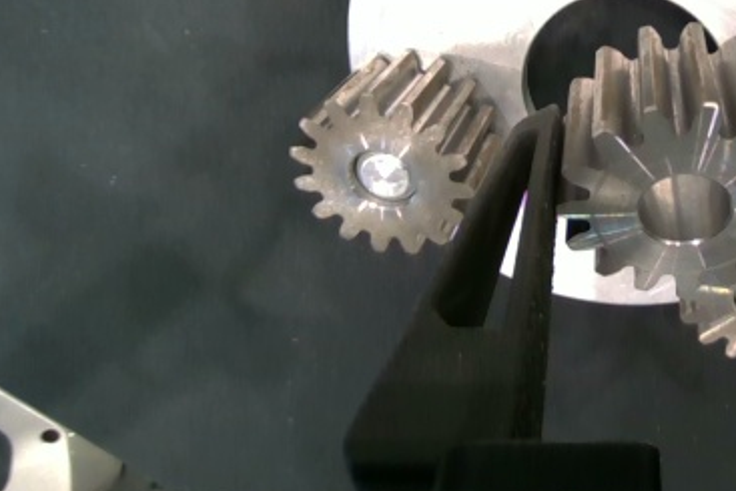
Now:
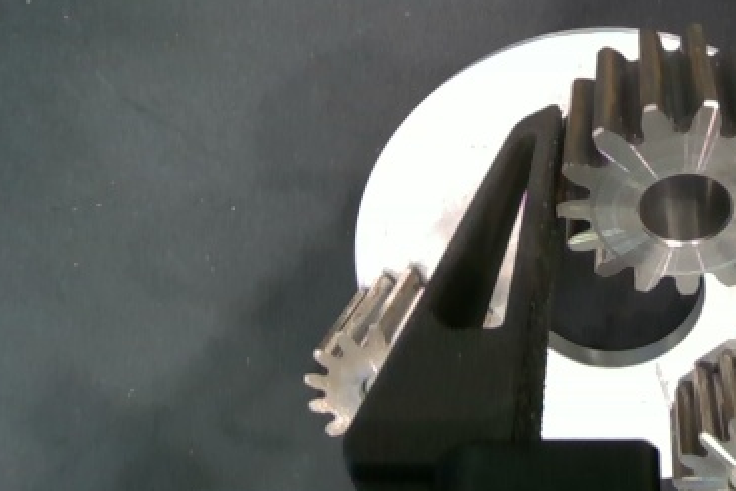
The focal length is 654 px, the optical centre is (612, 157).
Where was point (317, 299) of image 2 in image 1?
[307, 87]
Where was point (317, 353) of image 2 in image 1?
[304, 123]
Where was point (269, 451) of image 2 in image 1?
[257, 252]
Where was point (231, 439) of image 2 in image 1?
[218, 237]
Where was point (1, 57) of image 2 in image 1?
out of view
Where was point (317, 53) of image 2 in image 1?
out of view
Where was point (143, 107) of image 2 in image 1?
out of view
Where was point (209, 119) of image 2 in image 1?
out of view
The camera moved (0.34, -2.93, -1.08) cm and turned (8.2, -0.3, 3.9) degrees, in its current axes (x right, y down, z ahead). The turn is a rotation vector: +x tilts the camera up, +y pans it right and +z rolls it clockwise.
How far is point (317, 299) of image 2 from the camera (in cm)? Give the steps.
In image 1: (307, 87)
Lens distortion: small
With the camera's turn undone = (307, 87) rotated by (-8.2, 0.3, -3.9) degrees = (311, 202)
Disparity in y = 202 - 299 = -97 px
Pixels from centre = 202 - 157 = 45 px
Depth = (focal length * move down - pixels from centre * move ahead) / disparity = (654 * (-2.93) - 45 * (-1.08)) / (-97) = (-1916.22 - (-48.6)) / (-97) = -1867.62 / (-97) = 19.3 cm
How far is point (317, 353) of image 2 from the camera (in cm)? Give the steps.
In image 1: (304, 123)
Lens distortion: small
With the camera's turn undone = (304, 123) rotated by (-8.2, 0.3, -3.9) degrees = (308, 238)
Disparity in y = 238 - 353 = -115 px
Pixels from centre = 238 - 157 = 81 px
Depth = (focal length * move down - pixels from centre * move ahead) / disparity = (654 * (-2.93) - 81 * (-1.08)) / (-115) = (-1916.22 - (-87.48)) / (-115) = -1828.74 / (-115) = 15.9 cm
